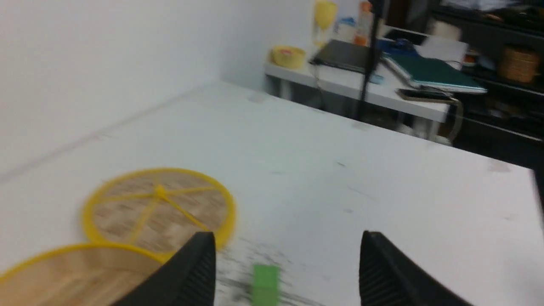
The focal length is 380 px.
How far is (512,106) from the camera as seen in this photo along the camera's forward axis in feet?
7.25

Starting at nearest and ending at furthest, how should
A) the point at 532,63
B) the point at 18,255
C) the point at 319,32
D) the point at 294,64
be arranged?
1. the point at 18,255
2. the point at 294,64
3. the point at 319,32
4. the point at 532,63

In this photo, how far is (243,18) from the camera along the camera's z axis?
1.01 meters

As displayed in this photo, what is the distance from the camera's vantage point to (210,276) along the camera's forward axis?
0.11 m

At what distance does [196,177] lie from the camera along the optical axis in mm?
607

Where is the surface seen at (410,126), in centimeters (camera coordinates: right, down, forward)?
(39.5, -9.1, 112.1)

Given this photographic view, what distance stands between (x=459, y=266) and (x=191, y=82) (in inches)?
26.78

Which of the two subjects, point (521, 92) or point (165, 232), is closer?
point (165, 232)

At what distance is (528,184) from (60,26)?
0.86 m

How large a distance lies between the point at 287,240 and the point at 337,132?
364 millimetres

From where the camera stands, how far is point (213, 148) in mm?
754

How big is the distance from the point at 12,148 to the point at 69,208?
139 mm

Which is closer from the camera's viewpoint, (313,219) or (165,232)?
(165,232)

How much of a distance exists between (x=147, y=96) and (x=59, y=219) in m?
0.34

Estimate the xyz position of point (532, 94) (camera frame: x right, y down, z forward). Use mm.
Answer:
(1451, -353, 2165)

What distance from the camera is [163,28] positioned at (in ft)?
2.58

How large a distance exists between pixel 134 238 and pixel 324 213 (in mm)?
288

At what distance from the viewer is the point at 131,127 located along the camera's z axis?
79.3cm

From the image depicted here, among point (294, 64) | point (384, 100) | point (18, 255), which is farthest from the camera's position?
point (294, 64)

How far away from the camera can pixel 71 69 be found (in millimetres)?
643

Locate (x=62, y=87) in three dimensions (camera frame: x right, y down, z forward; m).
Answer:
(-0.352, -0.117, 0.641)

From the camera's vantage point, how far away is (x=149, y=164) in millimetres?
690

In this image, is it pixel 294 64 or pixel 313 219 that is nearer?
pixel 313 219
